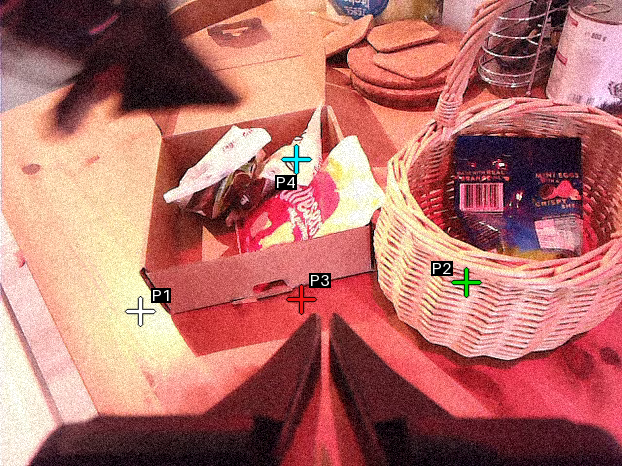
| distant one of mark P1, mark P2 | mark P1 |
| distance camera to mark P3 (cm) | 40.8 |
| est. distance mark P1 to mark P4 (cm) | 20.9 |
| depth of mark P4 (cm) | 43.1 |
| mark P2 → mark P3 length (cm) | 17.6 |
